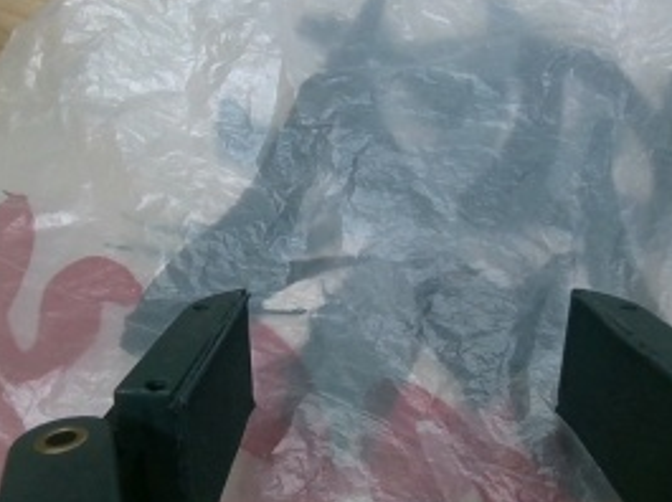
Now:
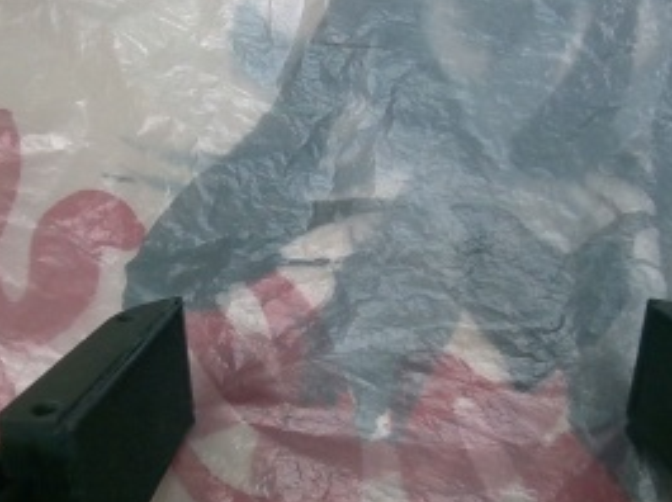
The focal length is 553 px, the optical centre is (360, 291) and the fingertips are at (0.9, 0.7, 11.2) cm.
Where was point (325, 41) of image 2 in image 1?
[296, 125]
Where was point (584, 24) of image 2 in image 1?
[517, 96]
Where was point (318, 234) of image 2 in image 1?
[295, 288]
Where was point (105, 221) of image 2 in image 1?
[106, 281]
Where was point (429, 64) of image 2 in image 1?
[384, 138]
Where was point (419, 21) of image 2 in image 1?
[375, 103]
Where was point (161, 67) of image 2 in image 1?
[156, 153]
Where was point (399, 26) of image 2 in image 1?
[358, 108]
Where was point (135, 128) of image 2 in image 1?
[134, 204]
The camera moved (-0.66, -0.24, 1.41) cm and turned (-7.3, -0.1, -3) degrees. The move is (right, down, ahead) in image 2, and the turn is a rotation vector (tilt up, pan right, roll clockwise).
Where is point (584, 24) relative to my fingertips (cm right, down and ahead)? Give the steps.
In image 1: (517, 96)
Lens distortion: small
With the camera's turn undone = (517, 96) rotated by (7.3, 0.1, 3) degrees = (539, 22)
Disparity in x = 539 − 584 = -45 px
Pixels from centre = 539 − 360 = 179 px
Depth = (focal length × move right − pixels from centre × move ahead) ÷ disparity = (553 × (-0.66) − 179 × 1.41) ÷ (-45) = (-364.98 − 252.39) ÷ (-45) = -617.37 ÷ (-45) = 13.7 cm
Right of the camera = (x − centre x) × depth ÷ focal length = (584 − 360) × 13.7 ÷ 553 = 5.5 cm
Down from the camera = (y − centre y) × depth ÷ focal length = (24 − 291) × 13.7 ÷ 553 = -6.6 cm
Offset = (right, down, depth) − fingertips = (5.5, -6.6, 13.7) − (0.9, 0.7, 11.2) = (4.6, -7.3, 2.5) cm
Is that point where the fingertips would close? no
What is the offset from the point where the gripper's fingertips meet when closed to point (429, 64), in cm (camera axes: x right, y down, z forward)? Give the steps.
In image 1: (384, 138)
Lens distortion: small
With the camera's turn undone = (384, 138) rotated by (7.3, 0.1, 3) degrees = (396, 61)
Disparity in x = 396 − 429 = -33 px
Pixels from centre = 396 − 360 = 36 px
Depth = (focal length × move right − pixels from centre × move ahead) ÷ disparity = (553 × (-0.66) − 36 × 1.41) ÷ (-33) = (-364.98 − 50.76) ÷ (-33) = -415.74 ÷ (-33) = 12.6 cm
Right of the camera = (x − centre x) × depth ÷ focal length = (429 − 360) × 12.6 ÷ 553 = 1.6 cm
Down from the camera = (y − centre y) × depth ÷ focal length = (64 − 291) × 12.6 ÷ 553 = -5.2 cm
Offset = (right, down, depth) − fingertips = (1.6, -5.2, 12.6) − (0.9, 0.7, 11.2) = (0.7, -5.9, 1.4) cm
Is that point where the fingertips would close? no
